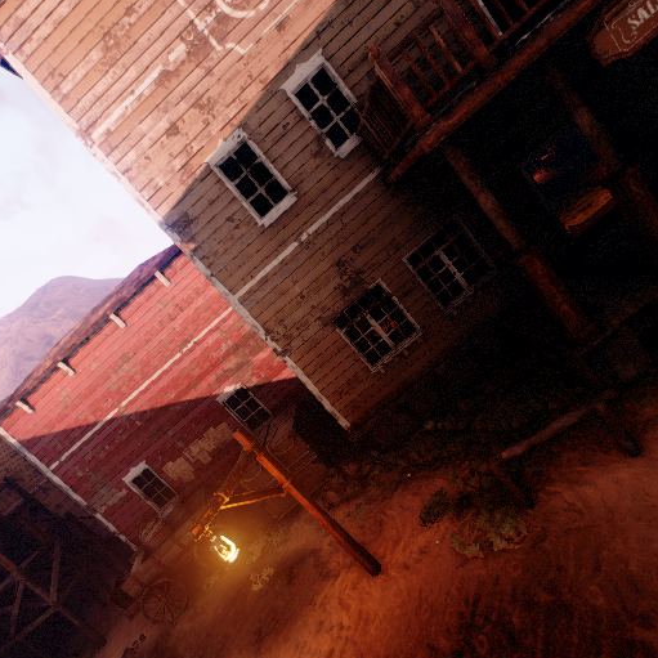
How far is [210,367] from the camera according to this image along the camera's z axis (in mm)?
12013

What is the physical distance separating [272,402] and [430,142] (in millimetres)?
8871

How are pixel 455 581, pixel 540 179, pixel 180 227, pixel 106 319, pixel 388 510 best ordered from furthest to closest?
pixel 540 179 → pixel 106 319 → pixel 180 227 → pixel 388 510 → pixel 455 581

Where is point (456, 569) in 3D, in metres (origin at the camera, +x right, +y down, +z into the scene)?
(1.82, 3.44, 5.72)

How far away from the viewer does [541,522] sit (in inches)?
213

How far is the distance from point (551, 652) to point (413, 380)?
5534mm

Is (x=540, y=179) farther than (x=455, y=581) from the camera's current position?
Yes

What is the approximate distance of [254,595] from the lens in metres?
8.72

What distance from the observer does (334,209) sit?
8458 millimetres

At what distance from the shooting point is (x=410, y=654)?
16.9 ft

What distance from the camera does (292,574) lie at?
8.36 m

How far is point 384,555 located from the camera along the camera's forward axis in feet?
22.8

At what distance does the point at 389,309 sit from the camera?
9.04 meters

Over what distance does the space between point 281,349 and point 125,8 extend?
6894 millimetres

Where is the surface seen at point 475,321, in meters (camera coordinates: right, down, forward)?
(3.19, -0.15, 8.96)

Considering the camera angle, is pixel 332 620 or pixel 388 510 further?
pixel 388 510

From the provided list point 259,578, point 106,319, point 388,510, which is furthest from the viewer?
point 106,319

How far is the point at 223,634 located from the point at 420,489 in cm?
521

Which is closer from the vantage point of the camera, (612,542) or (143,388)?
(612,542)

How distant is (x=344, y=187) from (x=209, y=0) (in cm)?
403

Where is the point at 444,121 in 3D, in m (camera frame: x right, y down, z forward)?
(1.42, -2.52, 5.15)

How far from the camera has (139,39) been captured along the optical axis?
25.8 feet

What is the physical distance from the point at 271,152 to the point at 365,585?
8.08m
